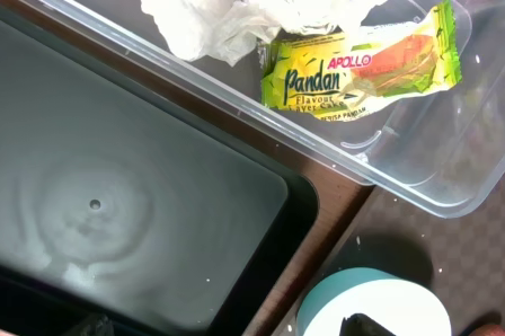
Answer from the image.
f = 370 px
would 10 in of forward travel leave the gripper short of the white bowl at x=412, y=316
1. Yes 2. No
2

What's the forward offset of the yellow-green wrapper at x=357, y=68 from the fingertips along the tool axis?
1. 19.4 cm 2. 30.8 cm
1

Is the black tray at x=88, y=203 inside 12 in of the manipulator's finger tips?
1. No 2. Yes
2

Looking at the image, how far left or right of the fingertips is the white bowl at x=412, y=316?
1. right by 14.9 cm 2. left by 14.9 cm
1

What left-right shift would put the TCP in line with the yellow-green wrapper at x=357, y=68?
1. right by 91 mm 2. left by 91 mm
1

